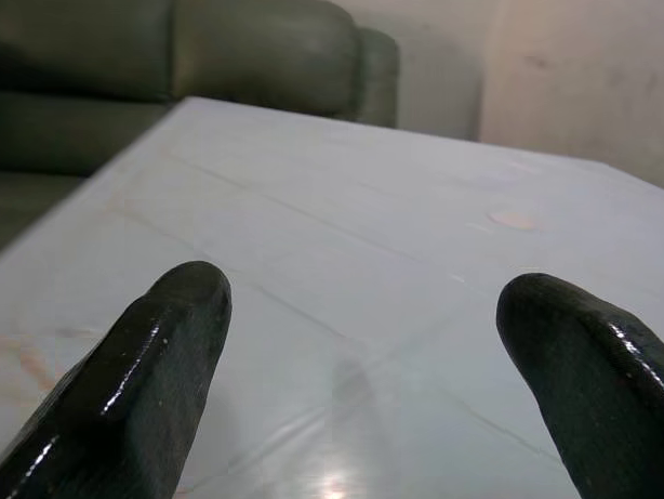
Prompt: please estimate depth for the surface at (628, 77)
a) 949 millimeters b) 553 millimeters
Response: a

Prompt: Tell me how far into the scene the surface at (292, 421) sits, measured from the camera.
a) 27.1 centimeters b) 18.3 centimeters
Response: b

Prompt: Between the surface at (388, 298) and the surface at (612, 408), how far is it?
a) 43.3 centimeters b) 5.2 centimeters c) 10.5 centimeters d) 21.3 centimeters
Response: d

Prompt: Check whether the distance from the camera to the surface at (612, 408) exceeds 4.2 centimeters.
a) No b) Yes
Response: b

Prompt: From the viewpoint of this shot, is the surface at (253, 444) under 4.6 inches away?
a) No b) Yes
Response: a

